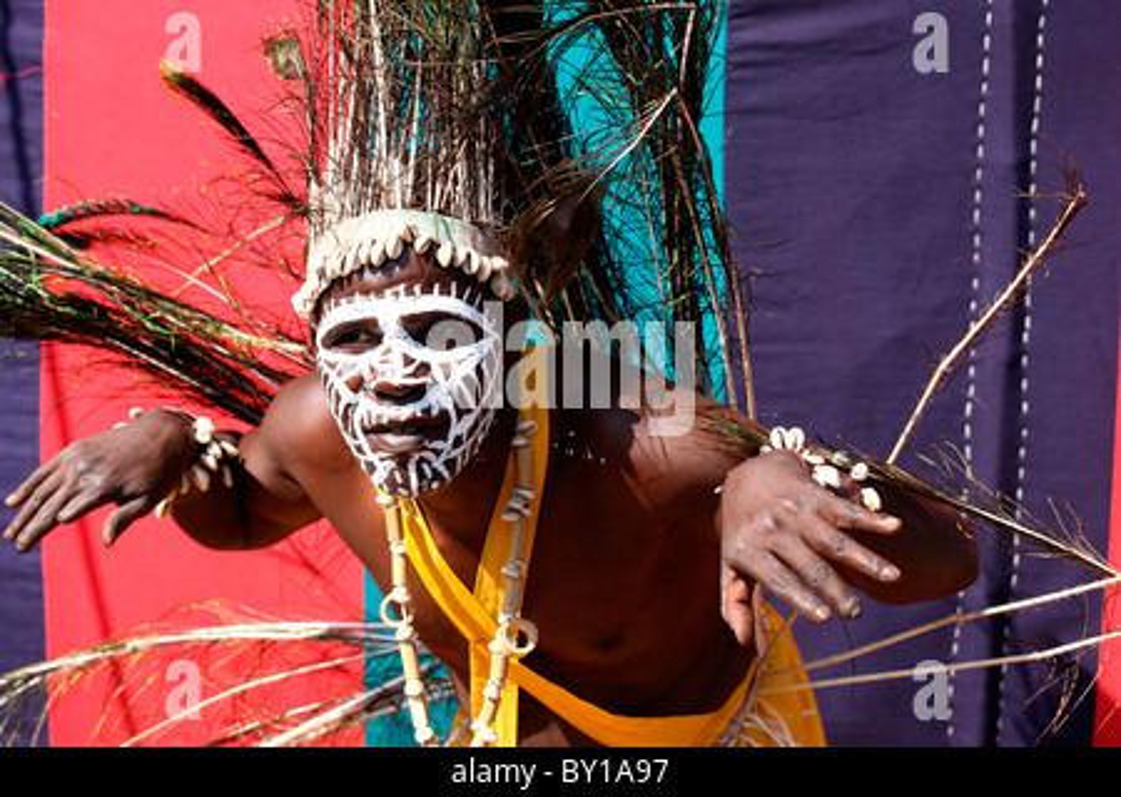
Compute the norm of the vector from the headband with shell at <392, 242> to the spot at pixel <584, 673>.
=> Roughly 0.48 m in a straight line.
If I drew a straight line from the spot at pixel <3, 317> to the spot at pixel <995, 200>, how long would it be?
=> Around 1.12 m, point to point.
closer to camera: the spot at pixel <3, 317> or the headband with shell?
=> The headband with shell is closest.
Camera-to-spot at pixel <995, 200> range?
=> I'd say 1.89 m.
